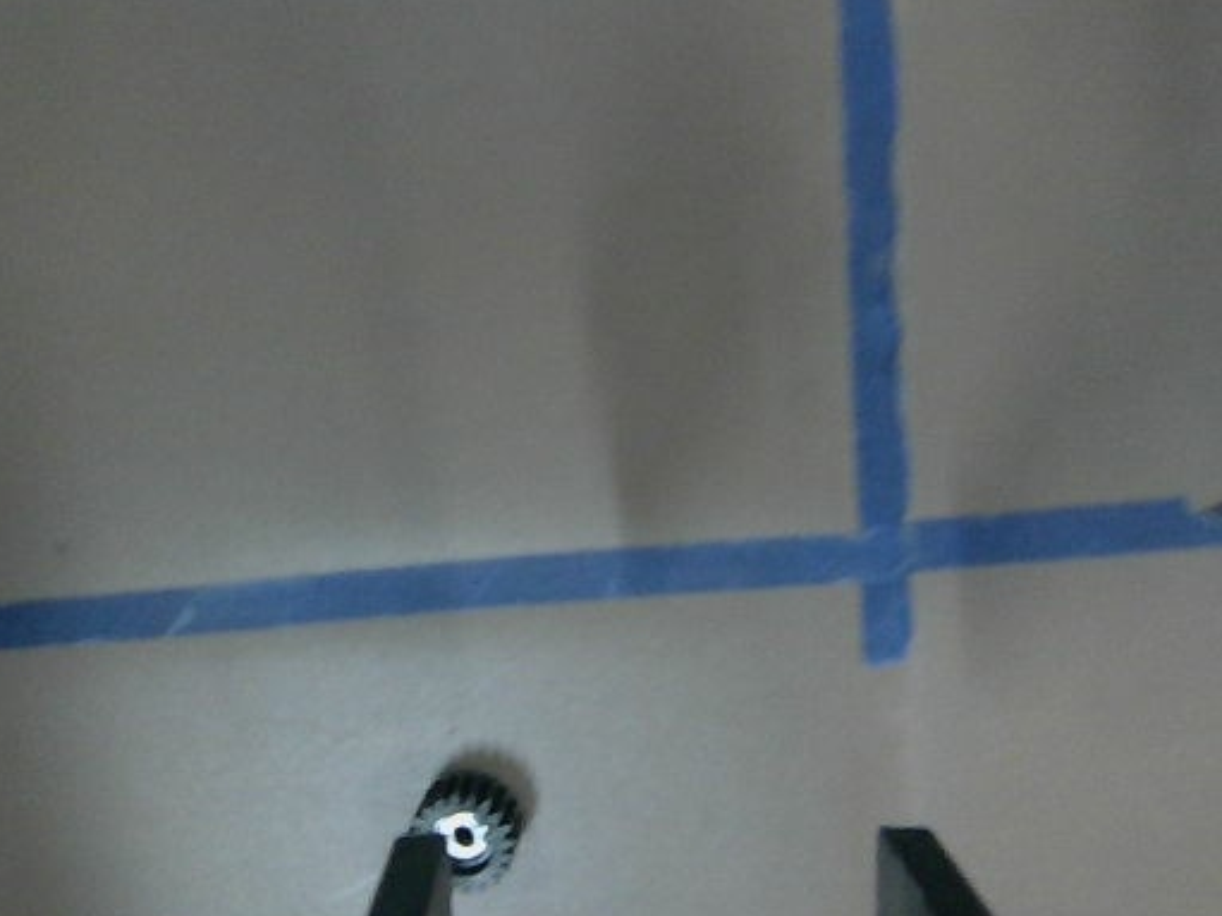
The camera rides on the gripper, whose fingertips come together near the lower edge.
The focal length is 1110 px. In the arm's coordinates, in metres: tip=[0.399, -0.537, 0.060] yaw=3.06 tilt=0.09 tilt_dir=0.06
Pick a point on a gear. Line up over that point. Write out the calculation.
Gear: at (469, 809)
Spot straight below the gripper: (669, 733)
Error right in the picture ~ -0.042 m
Error up in the picture ~ -0.016 m
Picture right, in the arm's axes = (cos(yaw), sin(yaw)) = (cos(3.06), sin(3.06)) = (-0.997, 0.082)
Picture up, in the arm's axes = (-sin(yaw), cos(yaw)) = (-0.082, -0.997)
Move = error right * picture right + error up * picture up = -0.042 * (-0.997, 0.082) + (-0.016) * (-0.082, -0.997) = (0.043, 0.013) m
Target = tip + move = (0.399, -0.537) + (0.043, 0.013) = (0.442, -0.524) m
Distance to move = sqrt(0.043**2 + 0.013**2) = 0.045 m
Lined up before moving (within 0.02 m)? 0.045 >= 0.02, so no
